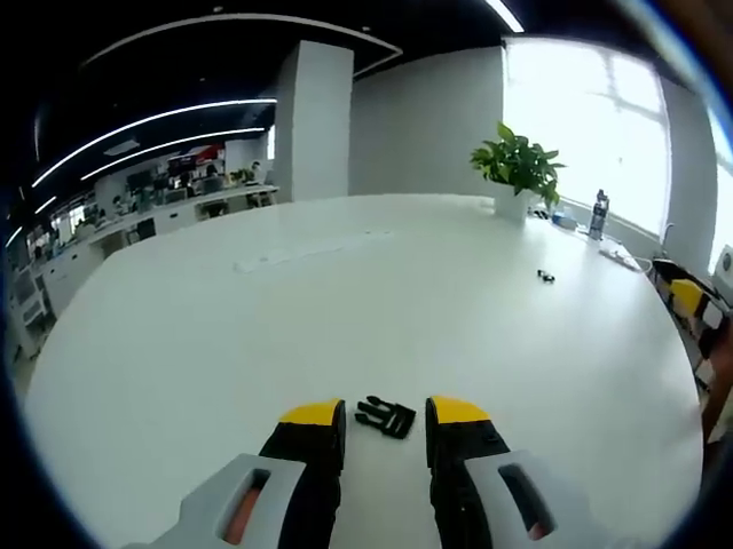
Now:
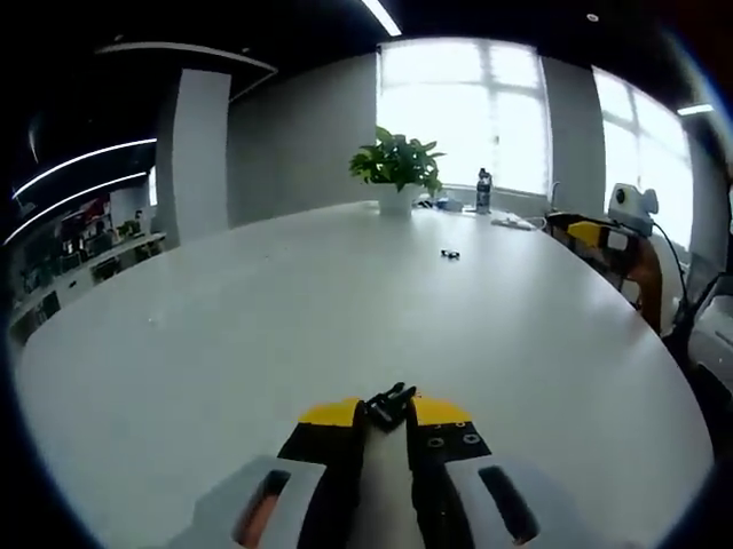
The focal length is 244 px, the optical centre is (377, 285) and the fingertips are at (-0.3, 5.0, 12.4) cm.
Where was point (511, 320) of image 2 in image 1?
[585, 366]
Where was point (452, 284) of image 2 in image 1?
[540, 310]
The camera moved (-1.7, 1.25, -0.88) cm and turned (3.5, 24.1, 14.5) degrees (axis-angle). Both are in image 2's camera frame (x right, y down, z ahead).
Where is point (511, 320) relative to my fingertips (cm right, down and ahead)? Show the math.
Match in image 1: (585, 366)
Lens distortion: too large to triangulate
Depth by eye ≈ 21.5 cm
Right of the camera ≈ 13.4 cm
Down from the camera ≈ 3.5 cm
Offset = (right, down, depth) - fingertips = (13.4, 3.5, 21.5) - (-0.3, 5.0, 12.4) = (13.7, -1.5, 9.1) cm
Between the fingers? no
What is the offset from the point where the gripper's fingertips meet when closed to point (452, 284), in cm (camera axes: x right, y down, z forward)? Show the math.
Match in image 1: (540, 310)
Lens distortion: too large to triangulate
Depth by eye ≈ 30.7 cm
Right of the camera ≈ 9.9 cm
Down from the camera ≈ -0.2 cm
Offset = (right, down, depth) - fingertips = (9.9, -0.2, 30.7) - (-0.3, 5.0, 12.4) = (10.2, -5.2, 18.3) cm
Between the fingers? no
